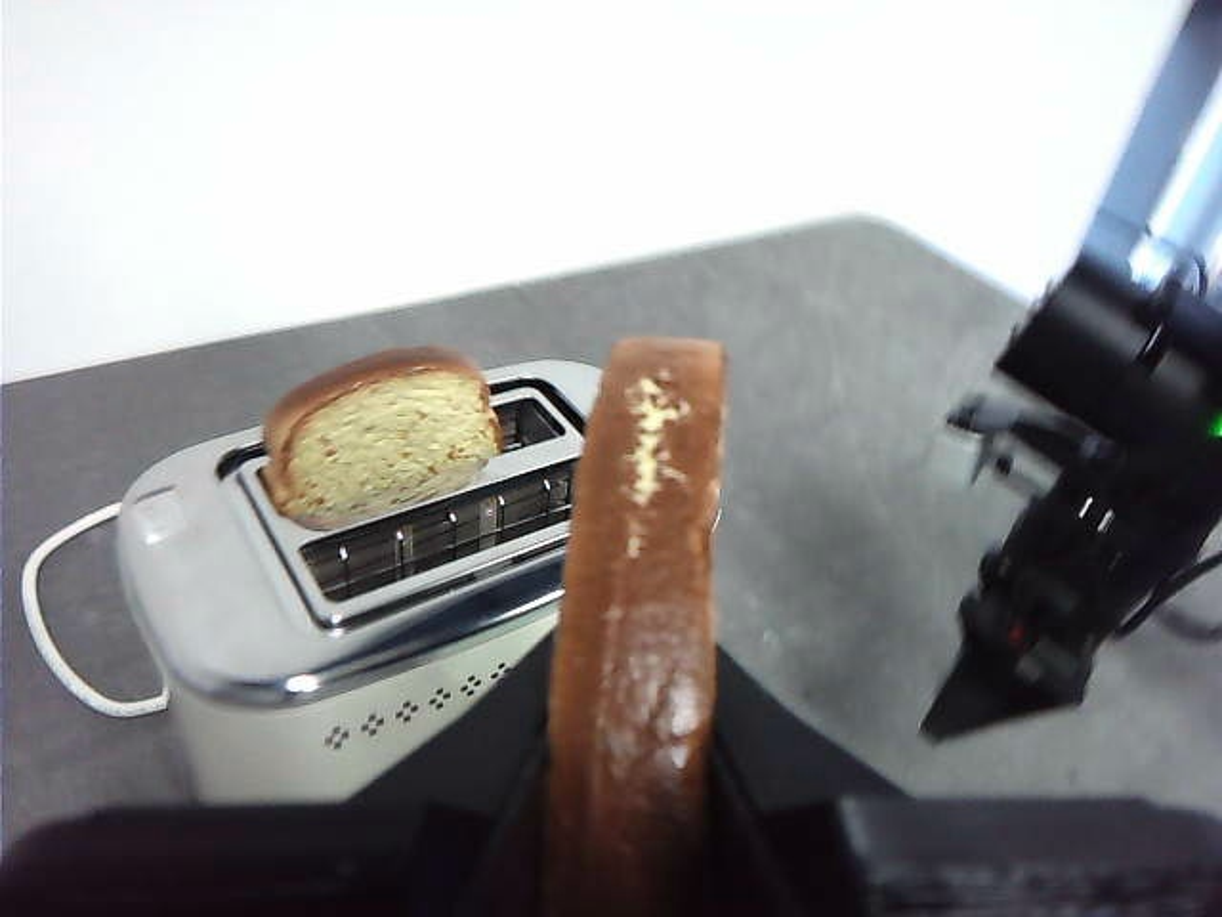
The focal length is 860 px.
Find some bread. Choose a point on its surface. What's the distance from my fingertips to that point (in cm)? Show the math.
Where the fingertips would meet: at (624, 635), depth: about 13.3 cm
Bread: at (638, 574), depth: about 9.0 cm
Ahead = object depth - fingertip depth = 9.0 - 13.3 = -4.3 cm
Right of the fingertips: about 0.1 cm
Down from the fingertips: about -1.5 cm
Distance = sqrt(ahead^2 + right^2 + down^2) = sqrt((-4.3)^2 + 0.1^2 + (-1.5)^2) = 4.6 cm
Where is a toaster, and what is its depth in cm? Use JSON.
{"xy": [327, 631], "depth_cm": 32.6}
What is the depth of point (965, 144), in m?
1.175
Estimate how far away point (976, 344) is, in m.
0.975
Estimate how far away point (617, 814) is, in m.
0.085
